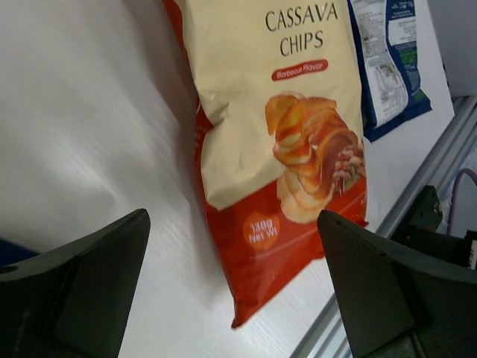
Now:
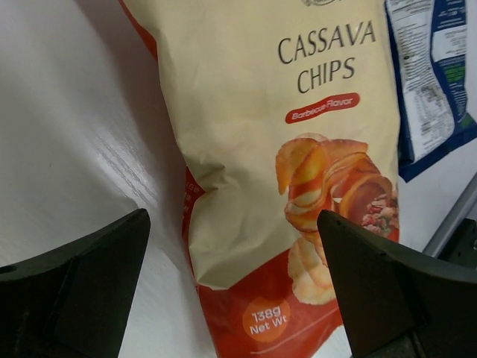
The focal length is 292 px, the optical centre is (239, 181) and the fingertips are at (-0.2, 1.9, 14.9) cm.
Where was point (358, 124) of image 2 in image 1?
[328, 85]
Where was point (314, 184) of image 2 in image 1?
[295, 130]
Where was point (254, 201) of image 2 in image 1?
[250, 138]
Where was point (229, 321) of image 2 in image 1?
[232, 233]
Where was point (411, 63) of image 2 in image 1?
[369, 43]
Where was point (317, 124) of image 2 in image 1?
[296, 83]
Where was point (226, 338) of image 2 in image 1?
[230, 248]
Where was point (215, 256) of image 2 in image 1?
[220, 180]
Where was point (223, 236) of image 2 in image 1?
[226, 164]
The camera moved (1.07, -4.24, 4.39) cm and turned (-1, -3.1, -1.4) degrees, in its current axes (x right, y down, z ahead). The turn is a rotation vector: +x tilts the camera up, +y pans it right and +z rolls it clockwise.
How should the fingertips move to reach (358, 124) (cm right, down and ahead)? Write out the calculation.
In image 1: (328, 85)
Lens distortion: small
Corrected for the turn = (328, 85) rotated by (1, 3.1, 1.4) degrees = (349, 80)
Shift in y = 80 − 124 = -44 px
Pixels from centre = 80 − 181 = -101 px
Depth = (focal length × move down − pixels from centre × move ahead) / shift = (292 × (-4.24) − (-101) × 4.39) / (-44) = (-1238.08 − (-443.39)) / (-44) = -794.69 / (-44) = 18.1 cm
Right of the camera = (x − centre x) × depth / focal length = (358 − 239) × 18.1 / 292 = 7.4 cm
Down from the camera = (y − centre y) × depth / focal length = (124 − 181) × 18.1 / 292 = -3.5 cm
Offset = (right, down, depth) − fingertips = (7.4, -3.5, 18.1) − (-0.2, 1.9, 14.9) = (7.6, -5.4, 3.2) cm
Between the fingers? no
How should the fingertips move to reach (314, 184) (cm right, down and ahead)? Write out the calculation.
In image 1: (295, 130)
Lens distortion: small
Corrected for the turn = (295, 130) rotated by (1, 3.1, 1.4) degrees = (313, 126)
Shift in y = 126 − 184 = -58 px
Pixels from centre = 126 − 181 = -55 px
Depth = (focal length × move down − pixels from centre × move ahead) / shift = (292 × (-4.24) − (-55) × 4.39) / (-58) = (-1238.08 − (-241.45)) / (-58) = -996.63 / (-58) = 17.2 cm
Right of the camera = (x − centre x) × depth / focal length = (314 − 239) × 17.2 / 292 = 4.4 cm
Down from the camera = (y − centre y) × depth / focal length = (184 − 181) × 17.2 / 292 = 0.2 cm
Offset = (right, down, depth) − fingertips = (4.4, 0.2, 17.2) − (-0.2, 1.9, 14.9) = (4.6, -1.7, 2.3) cm
Between the fingers? no
